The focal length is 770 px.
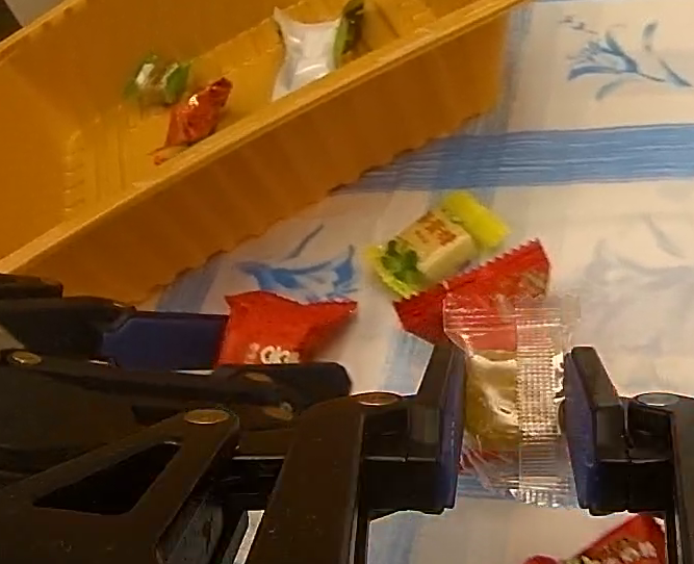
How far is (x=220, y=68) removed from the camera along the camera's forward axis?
41.3 cm

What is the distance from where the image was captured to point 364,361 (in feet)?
0.874

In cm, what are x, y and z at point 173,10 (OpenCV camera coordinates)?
(-10.2, -14.6, 41.1)

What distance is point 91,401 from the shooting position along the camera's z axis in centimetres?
15.4

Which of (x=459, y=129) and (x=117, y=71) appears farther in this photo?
(x=117, y=71)

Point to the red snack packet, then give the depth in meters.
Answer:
[282, 334], 0.265 meters

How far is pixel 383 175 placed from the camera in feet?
1.034

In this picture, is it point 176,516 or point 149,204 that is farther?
point 149,204

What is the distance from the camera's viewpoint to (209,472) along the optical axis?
0.085 metres

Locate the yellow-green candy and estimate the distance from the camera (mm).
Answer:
[438,240], 268 mm

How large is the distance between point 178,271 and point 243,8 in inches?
6.92

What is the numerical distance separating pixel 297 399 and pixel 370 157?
12.5cm

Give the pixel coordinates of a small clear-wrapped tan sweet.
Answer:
(511, 386)

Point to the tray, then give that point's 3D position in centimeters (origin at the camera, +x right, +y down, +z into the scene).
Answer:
(329, 126), at (-0.7, -5.6, 27.8)

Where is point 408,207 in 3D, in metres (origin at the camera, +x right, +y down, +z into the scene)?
(0.024, -0.029, 0.299)

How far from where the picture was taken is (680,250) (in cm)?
24.0

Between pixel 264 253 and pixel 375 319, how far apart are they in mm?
64

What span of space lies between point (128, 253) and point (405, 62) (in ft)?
0.422

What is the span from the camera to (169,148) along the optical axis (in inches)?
15.18

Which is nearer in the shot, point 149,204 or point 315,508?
point 315,508

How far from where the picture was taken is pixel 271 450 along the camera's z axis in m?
0.093
